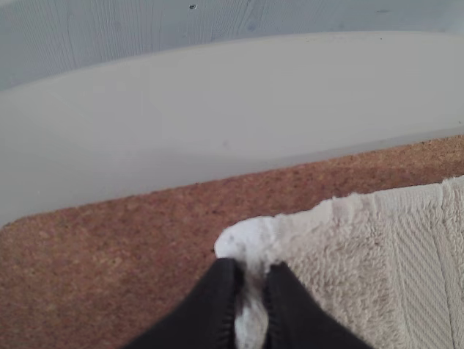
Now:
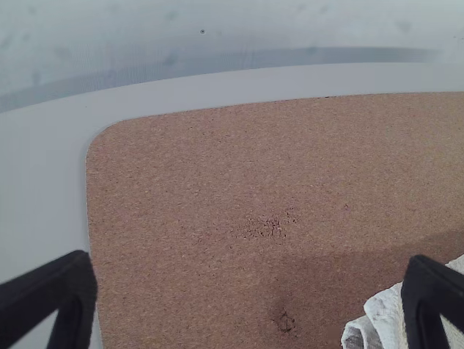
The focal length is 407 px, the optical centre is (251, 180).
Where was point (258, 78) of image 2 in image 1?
[374, 65]
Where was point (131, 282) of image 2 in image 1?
out of view
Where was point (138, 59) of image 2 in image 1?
out of view
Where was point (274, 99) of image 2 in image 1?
[418, 134]
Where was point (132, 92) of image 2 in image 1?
[38, 108]
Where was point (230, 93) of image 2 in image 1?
[314, 112]
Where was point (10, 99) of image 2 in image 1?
out of view
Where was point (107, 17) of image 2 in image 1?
out of view
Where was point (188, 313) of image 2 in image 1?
out of view
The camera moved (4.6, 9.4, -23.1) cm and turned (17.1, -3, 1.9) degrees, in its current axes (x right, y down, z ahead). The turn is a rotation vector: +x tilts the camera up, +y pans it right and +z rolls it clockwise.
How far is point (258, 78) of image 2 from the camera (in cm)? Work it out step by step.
Same point in image 1: (374, 65)
Lens distortion: too large to triangulate
Depth ≈ 37.3 cm
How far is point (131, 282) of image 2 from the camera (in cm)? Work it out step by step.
Same point in image 1: out of view, so can't triangulate
Depth ≈ 25.1 cm
